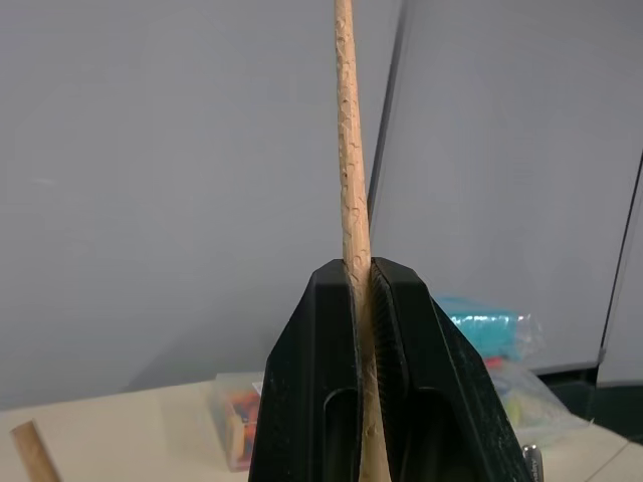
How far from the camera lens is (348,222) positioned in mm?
95

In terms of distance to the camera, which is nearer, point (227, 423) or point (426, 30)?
point (227, 423)

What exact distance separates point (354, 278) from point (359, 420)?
0.04 meters

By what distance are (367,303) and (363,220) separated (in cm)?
2.0

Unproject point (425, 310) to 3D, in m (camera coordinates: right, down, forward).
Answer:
(0.018, 0.012, 0.070)

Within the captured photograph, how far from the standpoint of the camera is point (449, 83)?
2.655 ft

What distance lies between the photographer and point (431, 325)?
2.64 inches

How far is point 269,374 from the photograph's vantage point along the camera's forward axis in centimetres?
6.3

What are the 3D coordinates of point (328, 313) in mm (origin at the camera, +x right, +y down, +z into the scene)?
(1, 12, 69)

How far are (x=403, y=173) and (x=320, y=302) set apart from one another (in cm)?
77.2

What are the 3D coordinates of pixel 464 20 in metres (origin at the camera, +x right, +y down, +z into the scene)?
(0.290, -0.452, 0.795)

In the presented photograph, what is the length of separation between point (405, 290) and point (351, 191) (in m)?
0.03

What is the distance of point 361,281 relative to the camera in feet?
0.29

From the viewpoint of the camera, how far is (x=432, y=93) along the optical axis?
802 mm

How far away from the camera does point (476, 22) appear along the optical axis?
0.80 metres

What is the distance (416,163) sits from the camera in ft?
2.67

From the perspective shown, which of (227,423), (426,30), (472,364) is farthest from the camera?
(426,30)

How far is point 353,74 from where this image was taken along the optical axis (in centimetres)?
10.7

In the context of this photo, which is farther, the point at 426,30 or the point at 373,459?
the point at 426,30

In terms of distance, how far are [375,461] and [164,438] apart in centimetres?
41.0

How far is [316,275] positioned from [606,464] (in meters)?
0.63

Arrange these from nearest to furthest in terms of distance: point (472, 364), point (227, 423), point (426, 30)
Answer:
point (472, 364), point (227, 423), point (426, 30)
